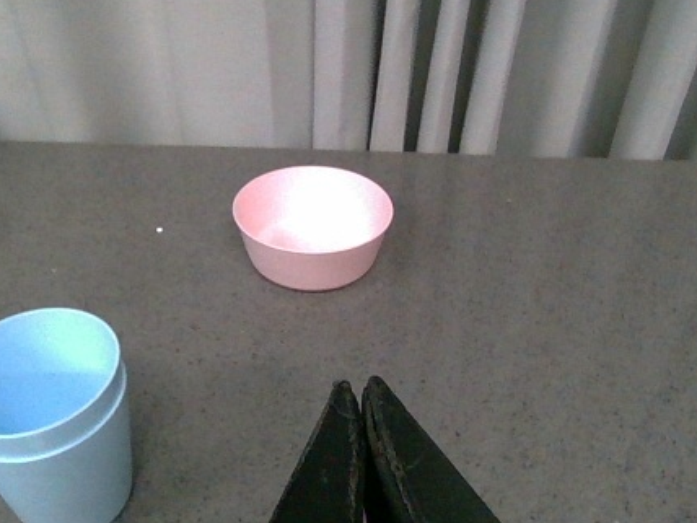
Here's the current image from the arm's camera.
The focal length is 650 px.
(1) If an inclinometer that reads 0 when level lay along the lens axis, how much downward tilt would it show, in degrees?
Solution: 36
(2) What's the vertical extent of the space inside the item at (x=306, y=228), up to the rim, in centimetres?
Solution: 5
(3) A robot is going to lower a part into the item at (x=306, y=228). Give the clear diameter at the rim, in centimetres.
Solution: 11
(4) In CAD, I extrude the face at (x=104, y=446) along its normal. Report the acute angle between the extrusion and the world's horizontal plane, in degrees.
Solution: 6
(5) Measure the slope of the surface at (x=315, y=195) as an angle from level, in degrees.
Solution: 57
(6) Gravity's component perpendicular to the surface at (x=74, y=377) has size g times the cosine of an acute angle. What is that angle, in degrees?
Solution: 69
